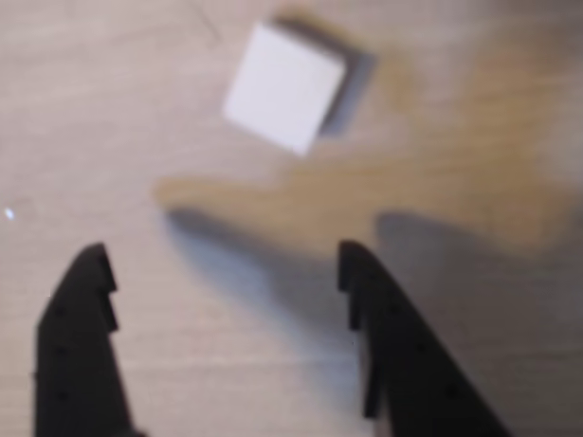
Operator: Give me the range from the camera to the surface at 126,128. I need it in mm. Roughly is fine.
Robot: 92 millimetres from the camera.
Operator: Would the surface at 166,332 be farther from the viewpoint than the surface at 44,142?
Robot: Yes
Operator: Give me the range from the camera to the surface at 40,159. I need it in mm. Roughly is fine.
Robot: Roughly 96 millimetres from the viewpoint.
